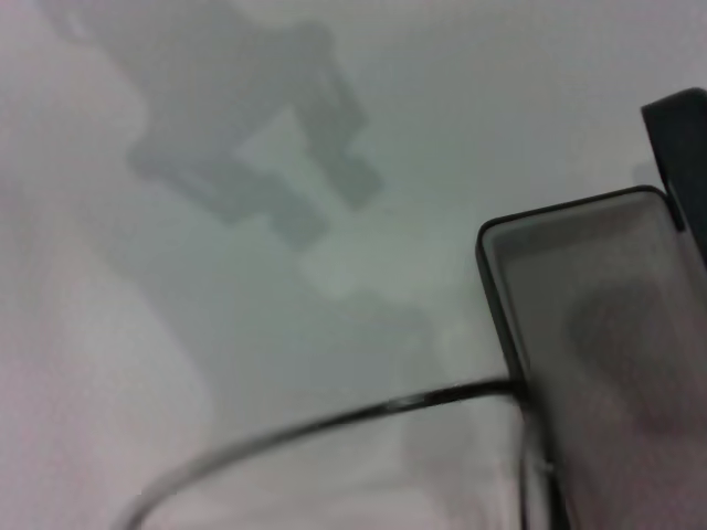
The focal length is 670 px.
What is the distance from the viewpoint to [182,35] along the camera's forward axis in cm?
26.9

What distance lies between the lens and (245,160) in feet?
0.82

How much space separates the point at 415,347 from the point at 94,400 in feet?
0.36

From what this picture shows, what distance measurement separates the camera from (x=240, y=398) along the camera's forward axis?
226 mm

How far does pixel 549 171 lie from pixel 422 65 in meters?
0.06

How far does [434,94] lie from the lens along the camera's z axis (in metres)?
0.26

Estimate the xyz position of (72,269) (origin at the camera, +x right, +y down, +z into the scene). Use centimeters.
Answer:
(-10.5, 0.1, 24.5)

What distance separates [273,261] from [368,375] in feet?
0.18

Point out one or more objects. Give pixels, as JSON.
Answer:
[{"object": "case", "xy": [598, 331]}]

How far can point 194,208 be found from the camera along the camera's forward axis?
0.25 m

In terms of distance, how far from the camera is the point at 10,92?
26.8 centimetres

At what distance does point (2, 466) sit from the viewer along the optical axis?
8.54 inches

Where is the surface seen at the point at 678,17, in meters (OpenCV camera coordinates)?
(0.125, -0.098, 0.265)

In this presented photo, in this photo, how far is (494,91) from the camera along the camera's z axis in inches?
10.02

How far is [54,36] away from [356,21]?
0.12m
